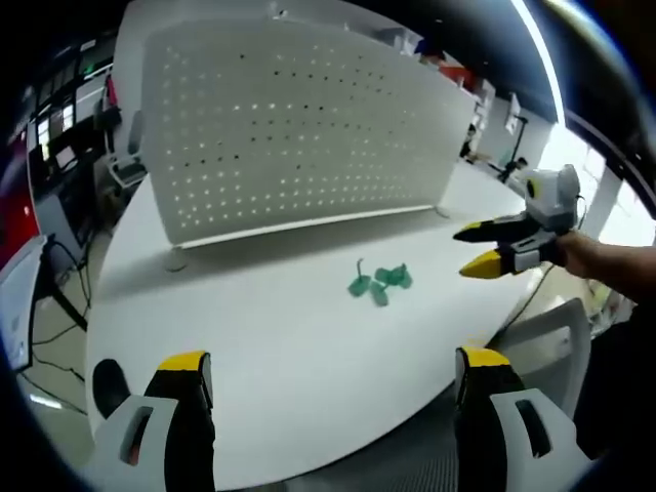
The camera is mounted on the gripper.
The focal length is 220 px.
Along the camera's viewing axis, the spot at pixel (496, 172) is 169.3 centimeters out.
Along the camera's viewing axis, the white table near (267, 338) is 25.1 centimeters out.
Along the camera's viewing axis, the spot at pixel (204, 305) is 26.5 centimeters out.
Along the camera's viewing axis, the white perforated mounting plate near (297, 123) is 29.1 centimeters out.
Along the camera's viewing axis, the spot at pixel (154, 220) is 37.2 centimeters out.
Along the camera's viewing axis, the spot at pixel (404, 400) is 21.1 centimeters out.
